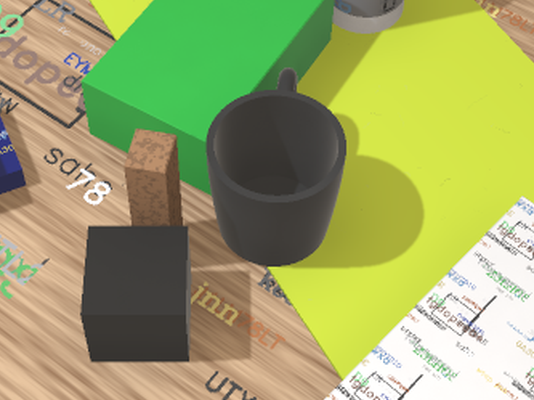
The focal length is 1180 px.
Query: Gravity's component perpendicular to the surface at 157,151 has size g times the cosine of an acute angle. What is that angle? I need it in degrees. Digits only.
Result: 0
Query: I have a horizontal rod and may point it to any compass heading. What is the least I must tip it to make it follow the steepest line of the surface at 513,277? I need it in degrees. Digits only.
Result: 0
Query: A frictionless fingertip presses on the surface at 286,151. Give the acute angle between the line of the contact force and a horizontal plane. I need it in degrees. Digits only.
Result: 5
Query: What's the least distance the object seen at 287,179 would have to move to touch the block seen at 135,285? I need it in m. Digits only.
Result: 0.022
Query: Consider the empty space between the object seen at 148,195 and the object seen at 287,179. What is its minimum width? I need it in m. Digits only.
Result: 0.015
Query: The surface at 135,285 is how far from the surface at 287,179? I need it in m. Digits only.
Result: 0.133
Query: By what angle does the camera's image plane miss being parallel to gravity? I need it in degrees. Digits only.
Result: 56
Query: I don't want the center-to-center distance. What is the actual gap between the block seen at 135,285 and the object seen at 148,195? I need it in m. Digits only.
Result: 0.004
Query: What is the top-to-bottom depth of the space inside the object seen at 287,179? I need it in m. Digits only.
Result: 0.067
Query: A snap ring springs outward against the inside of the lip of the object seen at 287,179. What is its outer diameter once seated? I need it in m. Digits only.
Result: 0.065
